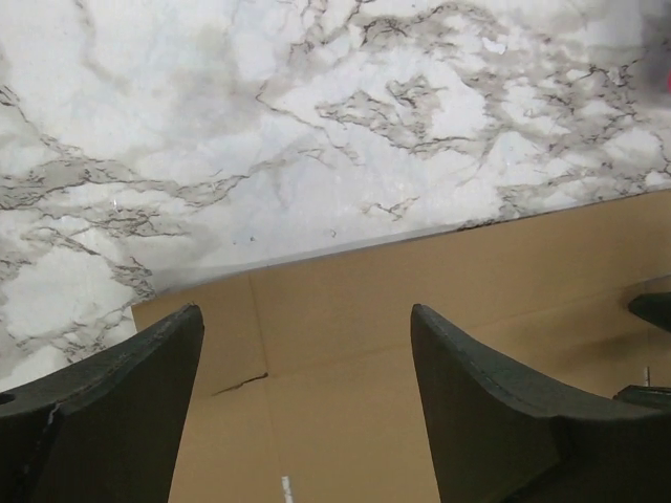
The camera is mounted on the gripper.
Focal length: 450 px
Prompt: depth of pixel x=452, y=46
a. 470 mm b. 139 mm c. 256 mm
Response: c

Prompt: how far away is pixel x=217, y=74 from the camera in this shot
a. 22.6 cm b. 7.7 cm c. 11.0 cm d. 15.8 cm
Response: a

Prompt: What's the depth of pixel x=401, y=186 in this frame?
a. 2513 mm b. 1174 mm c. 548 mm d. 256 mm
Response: d

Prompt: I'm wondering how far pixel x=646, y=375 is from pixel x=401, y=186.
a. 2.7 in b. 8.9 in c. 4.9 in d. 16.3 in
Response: b

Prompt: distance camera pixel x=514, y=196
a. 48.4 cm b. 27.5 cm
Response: b

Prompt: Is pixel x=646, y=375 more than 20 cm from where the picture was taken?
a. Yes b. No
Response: a

